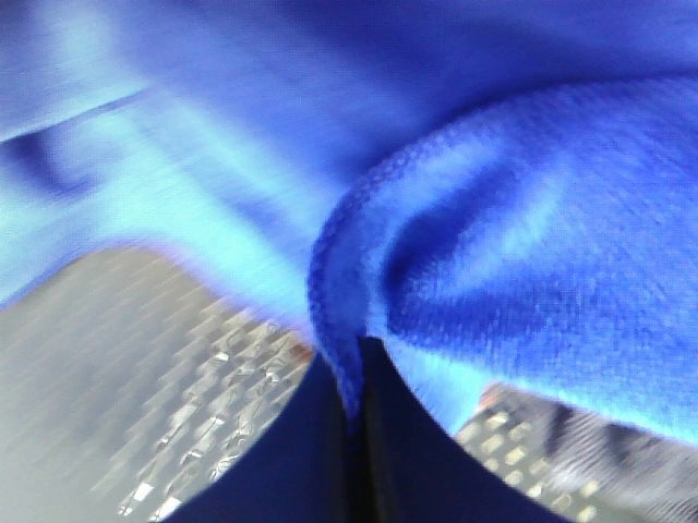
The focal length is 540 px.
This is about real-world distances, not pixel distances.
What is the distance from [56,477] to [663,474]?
208 mm

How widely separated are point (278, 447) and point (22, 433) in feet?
0.513

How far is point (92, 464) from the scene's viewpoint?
0.622 ft

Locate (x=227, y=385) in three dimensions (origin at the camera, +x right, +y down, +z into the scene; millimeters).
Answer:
(-48, 59, 217)

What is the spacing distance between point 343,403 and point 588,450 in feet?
0.493

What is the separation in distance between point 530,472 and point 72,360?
18.7cm

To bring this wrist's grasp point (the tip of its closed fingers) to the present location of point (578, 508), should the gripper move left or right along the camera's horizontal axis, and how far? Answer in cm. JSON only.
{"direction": "right", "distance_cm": 9.4}

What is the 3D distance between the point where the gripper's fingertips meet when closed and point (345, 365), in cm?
2.0

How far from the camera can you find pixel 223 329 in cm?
22.6

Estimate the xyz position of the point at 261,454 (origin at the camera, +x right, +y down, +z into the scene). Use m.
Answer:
(-0.012, 0.030, 0.074)

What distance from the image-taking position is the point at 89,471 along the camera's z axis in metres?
0.189

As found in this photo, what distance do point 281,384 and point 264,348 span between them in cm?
1.7

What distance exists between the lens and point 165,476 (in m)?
0.194

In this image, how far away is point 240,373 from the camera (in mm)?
221

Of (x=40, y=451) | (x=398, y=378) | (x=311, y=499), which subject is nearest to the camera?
(x=311, y=499)

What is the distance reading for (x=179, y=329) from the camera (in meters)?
0.221

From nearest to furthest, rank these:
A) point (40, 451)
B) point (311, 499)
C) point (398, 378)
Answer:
point (311, 499) < point (398, 378) < point (40, 451)

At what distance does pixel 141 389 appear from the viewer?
0.206 meters

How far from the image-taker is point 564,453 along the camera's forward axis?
0.685ft

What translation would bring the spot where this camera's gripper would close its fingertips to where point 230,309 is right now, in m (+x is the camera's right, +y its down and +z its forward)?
(-0.050, -0.001, 0.110)

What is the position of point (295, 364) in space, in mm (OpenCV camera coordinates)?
(-22, 54, 227)

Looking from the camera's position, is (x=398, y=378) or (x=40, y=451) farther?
(x=40, y=451)

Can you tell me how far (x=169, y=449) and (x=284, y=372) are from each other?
2.02 inches

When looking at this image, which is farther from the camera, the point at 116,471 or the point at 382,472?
the point at 116,471

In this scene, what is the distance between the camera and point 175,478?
0.194m

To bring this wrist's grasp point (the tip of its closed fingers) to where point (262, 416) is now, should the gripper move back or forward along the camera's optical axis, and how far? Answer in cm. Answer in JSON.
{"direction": "forward", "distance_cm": 9.4}

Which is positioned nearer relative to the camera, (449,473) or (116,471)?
(449,473)
